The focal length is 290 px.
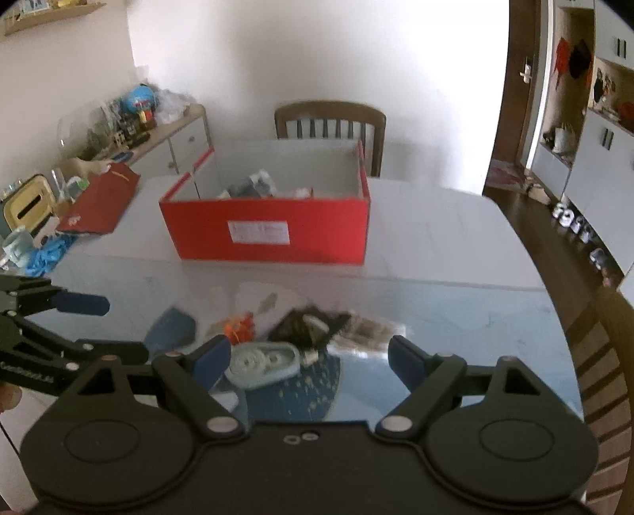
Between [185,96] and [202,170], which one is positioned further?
[185,96]

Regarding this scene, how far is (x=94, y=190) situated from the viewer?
1.809 ft

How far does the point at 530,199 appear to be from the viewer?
2.00 m

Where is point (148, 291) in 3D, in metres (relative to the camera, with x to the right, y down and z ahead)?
(-0.240, 0.033, 0.389)

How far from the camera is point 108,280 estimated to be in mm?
411

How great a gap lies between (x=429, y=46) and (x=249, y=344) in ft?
3.85

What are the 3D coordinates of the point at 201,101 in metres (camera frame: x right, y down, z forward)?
(-0.494, -0.759, 1.113)

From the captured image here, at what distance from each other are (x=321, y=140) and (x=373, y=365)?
382 millimetres

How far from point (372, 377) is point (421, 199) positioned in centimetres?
37.5

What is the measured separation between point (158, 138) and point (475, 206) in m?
1.04

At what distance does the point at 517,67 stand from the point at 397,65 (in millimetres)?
2108

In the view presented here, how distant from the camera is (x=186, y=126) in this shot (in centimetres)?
103.1

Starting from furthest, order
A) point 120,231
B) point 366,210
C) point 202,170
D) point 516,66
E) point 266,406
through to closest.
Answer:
point 516,66 → point 120,231 → point 202,170 → point 366,210 → point 266,406

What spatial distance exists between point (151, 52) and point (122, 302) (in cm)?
126.5

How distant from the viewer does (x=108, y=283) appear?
15.99 inches

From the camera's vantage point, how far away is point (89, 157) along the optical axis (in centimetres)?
77.1

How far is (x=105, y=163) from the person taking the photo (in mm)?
676

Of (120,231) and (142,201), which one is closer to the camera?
(120,231)

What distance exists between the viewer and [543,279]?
4.512 feet

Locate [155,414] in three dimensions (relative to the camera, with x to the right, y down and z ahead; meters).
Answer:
(-0.035, 0.033, 0.054)

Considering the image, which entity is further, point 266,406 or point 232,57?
point 232,57

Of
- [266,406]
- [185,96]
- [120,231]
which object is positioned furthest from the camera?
[185,96]

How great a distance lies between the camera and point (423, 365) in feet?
0.31
